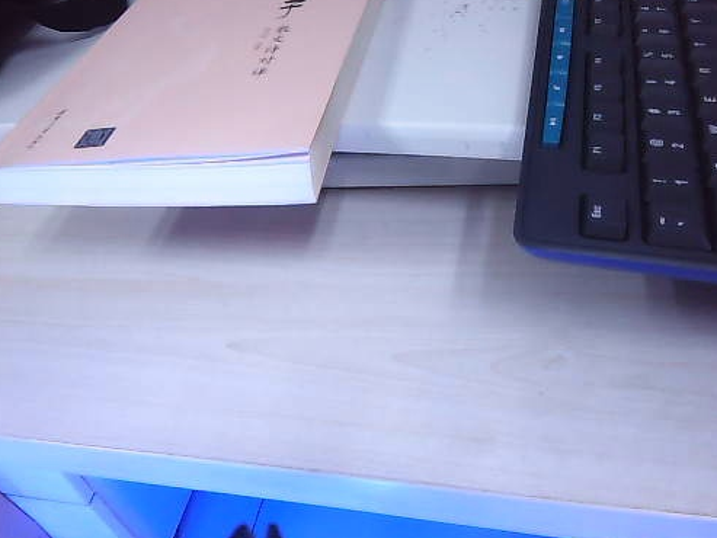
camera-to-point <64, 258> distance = 35.8 cm
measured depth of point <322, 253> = 32.6 cm
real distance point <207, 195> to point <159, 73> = 9.4 cm
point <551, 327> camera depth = 27.0 cm
